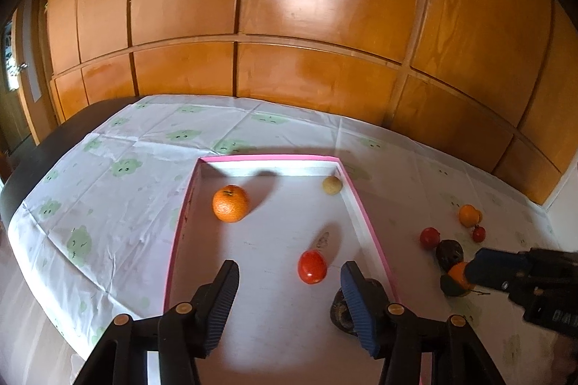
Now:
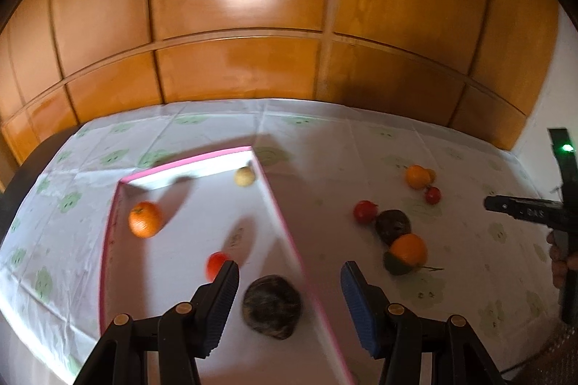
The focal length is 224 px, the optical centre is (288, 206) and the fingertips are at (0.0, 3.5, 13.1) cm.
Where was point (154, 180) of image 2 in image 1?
[236, 167]
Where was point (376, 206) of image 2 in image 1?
[439, 234]
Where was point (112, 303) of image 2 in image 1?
[178, 283]
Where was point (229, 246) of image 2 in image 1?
[315, 247]
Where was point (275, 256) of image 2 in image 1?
[358, 264]
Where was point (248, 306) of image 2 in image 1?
[342, 305]
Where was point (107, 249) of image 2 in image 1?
[181, 224]
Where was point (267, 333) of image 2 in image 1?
[352, 334]
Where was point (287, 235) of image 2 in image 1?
[375, 247]
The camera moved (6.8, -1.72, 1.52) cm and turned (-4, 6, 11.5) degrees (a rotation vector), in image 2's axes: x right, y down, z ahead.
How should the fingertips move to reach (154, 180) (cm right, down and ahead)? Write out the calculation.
In image 1: (236, 167)
Lens distortion: too large to triangulate
Estimated depth ≈ 24.8 cm
Right of the camera ≈ -17.3 cm
Down from the camera ≈ -3.3 cm
Offset = (right, down, depth) - fingertips = (-17.3, -3.3, 24.8) - (0.0, 3.5, 13.1) = (-17.3, -6.8, 11.7) cm
Is that point where the fingertips would close? no
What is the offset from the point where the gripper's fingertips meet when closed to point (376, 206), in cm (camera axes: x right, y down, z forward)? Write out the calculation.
In image 1: (439, 234)
Lens distortion: too large to triangulate
Estimated depth ≈ 23.9 cm
Right of the camera ≈ 9.9 cm
Down from the camera ≈ 0.0 cm
Offset = (right, down, depth) - fingertips = (9.9, 0.0, 23.9) - (0.0, 3.5, 13.1) = (9.9, -3.5, 10.8) cm
Is that point where the fingertips would close? no
